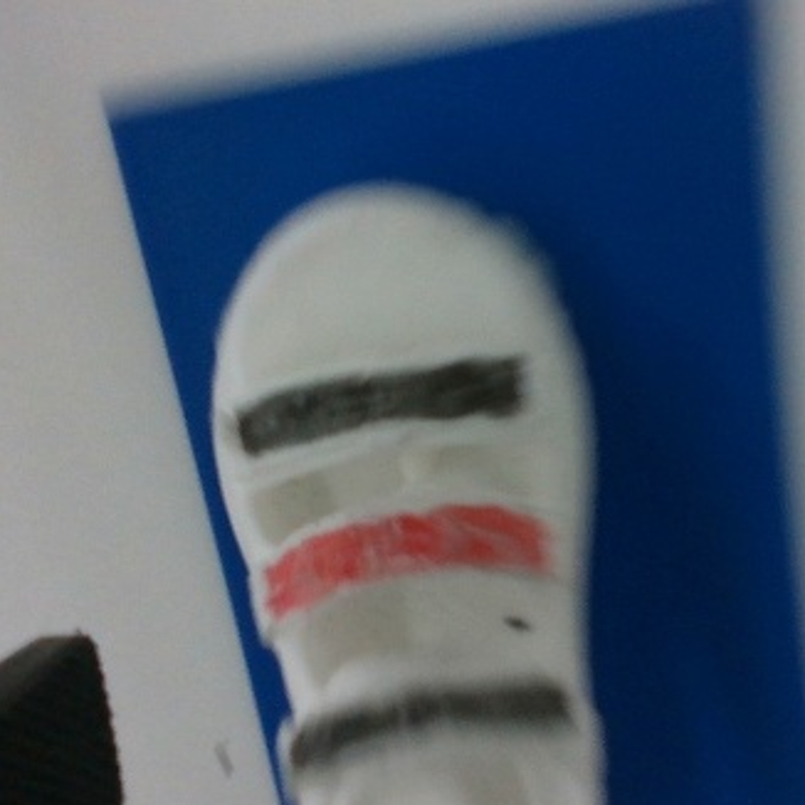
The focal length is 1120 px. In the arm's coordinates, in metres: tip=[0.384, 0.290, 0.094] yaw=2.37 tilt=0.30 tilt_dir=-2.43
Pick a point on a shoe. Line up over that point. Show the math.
Shoe: at (401, 495)
Where the gripper would land: (539, 601)
Offset right in the image ≈ -0.023 m
Offset up in the image ≈ 0.018 m
Image right, in the arm's axes = (cos(yaw), sin(yaw)) = (cos(2.37), sin(2.37)) = (-0.717, 0.697)
Image up, in the arm's axes = (-sin(yaw), cos(yaw)) = (-0.697, -0.717)
Move = offset right * image right + offset up * image up = -0.023 * (-0.717, 0.697) + 0.018 * (-0.697, -0.717) = (0.004, -0.029) m
Target = tip + move = (0.384, 0.290) + (0.004, -0.029) = (0.388, 0.261) m
Length of the move = sqrt(0.004^2 + (-0.029)^2) = 0.029 m
Lined up already (within 0.02 m)? 0.029 >= 0.02, so no
